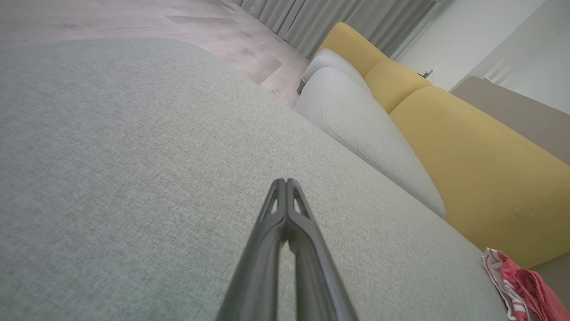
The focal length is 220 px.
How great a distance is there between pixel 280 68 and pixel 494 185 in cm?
182.6

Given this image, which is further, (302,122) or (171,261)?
(302,122)

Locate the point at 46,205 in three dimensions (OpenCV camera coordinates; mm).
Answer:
(-132, 20, 113)

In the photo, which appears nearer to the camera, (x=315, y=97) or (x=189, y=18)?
(x=315, y=97)

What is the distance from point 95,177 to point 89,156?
0.059ft

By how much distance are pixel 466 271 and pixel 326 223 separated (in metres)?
0.29

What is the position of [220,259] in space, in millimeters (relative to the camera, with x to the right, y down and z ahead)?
(-43, 60, 144)

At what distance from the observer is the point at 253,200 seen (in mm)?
191

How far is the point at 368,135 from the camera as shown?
2.205 ft

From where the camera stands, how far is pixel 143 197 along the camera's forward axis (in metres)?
0.14

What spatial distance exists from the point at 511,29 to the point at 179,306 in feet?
7.45

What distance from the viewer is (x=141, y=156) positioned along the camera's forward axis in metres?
0.16

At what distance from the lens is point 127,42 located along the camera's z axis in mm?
274

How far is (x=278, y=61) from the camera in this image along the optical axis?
2.15m

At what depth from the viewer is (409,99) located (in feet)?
4.73

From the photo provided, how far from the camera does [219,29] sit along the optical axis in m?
1.77

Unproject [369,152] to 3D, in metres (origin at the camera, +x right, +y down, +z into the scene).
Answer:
(0.244, -0.051, 0.626)

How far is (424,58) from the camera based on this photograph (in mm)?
2230

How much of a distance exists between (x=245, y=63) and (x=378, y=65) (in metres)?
1.62

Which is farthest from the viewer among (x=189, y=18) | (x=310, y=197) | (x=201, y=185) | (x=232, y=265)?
(x=189, y=18)

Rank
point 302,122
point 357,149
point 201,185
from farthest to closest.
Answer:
1. point 357,149
2. point 302,122
3. point 201,185

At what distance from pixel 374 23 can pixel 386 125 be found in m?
2.93

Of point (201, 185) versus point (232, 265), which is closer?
point (232, 265)
